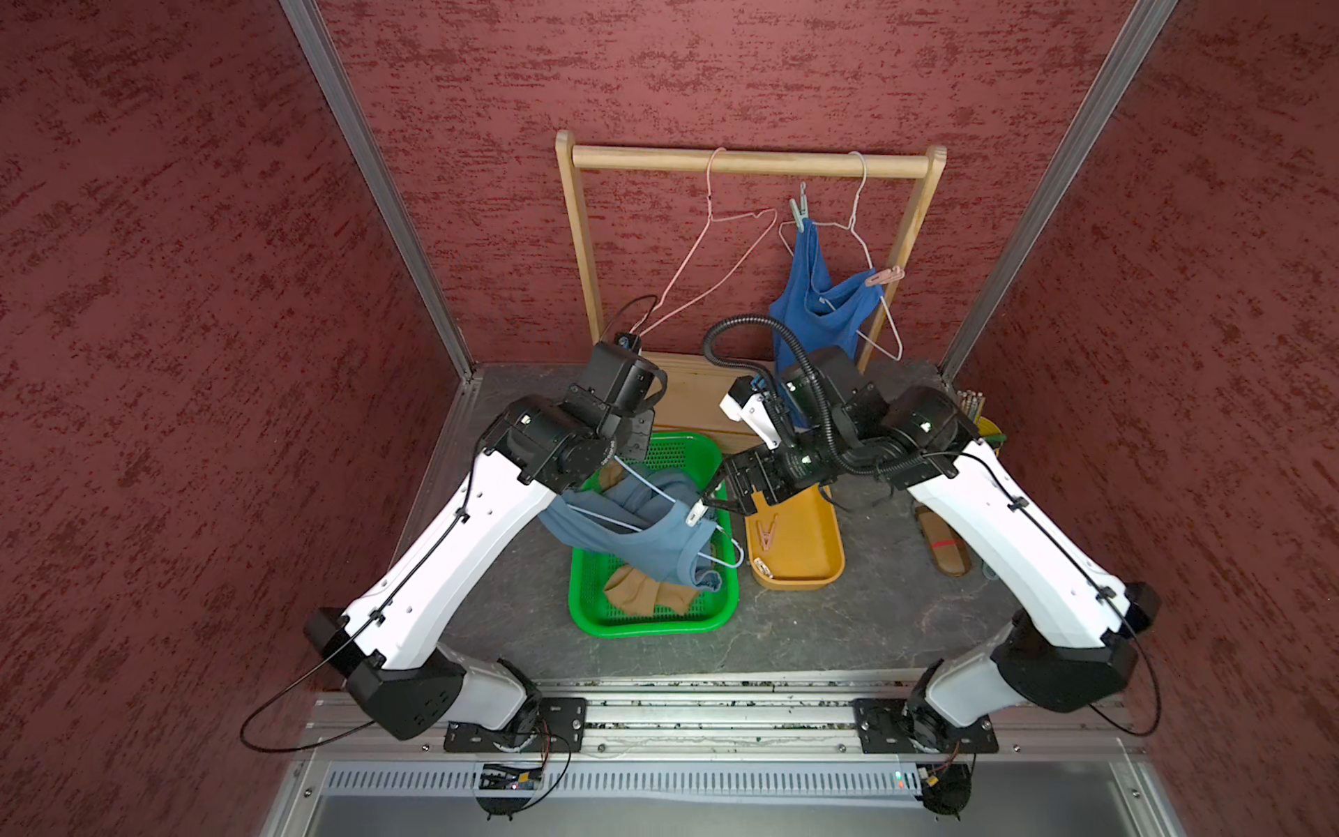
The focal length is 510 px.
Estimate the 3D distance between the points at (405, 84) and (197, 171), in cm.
34.6
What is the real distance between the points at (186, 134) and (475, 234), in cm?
45.5
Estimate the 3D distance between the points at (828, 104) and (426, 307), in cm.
88.1
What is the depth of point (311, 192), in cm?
75.6
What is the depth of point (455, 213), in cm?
96.7
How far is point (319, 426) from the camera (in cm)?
77.1
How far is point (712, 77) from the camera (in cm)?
77.8
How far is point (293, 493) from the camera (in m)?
0.723
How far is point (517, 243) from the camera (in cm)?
100.7
